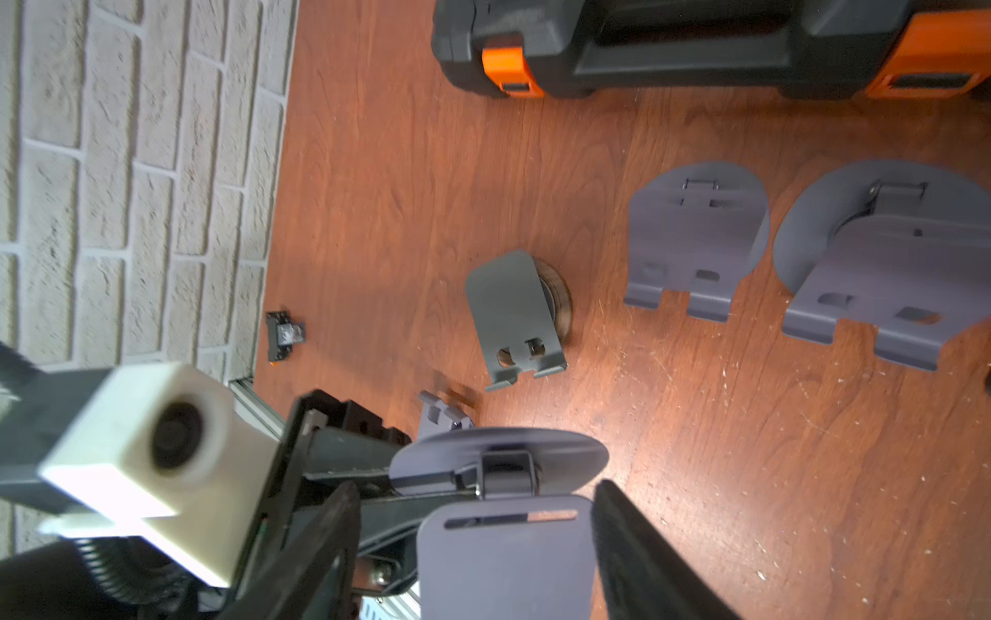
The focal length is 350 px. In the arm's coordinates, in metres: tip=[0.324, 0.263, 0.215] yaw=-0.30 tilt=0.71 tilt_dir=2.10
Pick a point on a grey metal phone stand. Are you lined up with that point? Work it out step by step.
Grey metal phone stand: at (882, 244)
Where the gripper would land if lowered vertically: (508, 478)
Error right in the picture ≈ 0.113 m
Error up in the picture ≈ 0.075 m
Picture right, in the arm's axes = (cos(yaw), sin(yaw)) = (cos(-0.30), sin(-0.30)) = (0.955, -0.296)
Picture up, in the arm's axes = (-sin(yaw), cos(yaw)) = (0.296, 0.955)
Move = error right × picture right + error up × picture up = 0.113 × (0.955, -0.296) + 0.075 × (0.296, 0.955) = (0.130, 0.038) m
Target = tip + move = (0.324, 0.263) + (0.130, 0.038) = (0.454, 0.301) m
Distance to move = √(0.130² + 0.038²) = 0.135 m
Lined up (within 0.02 m)? 0.135 ≥ 0.02, so no
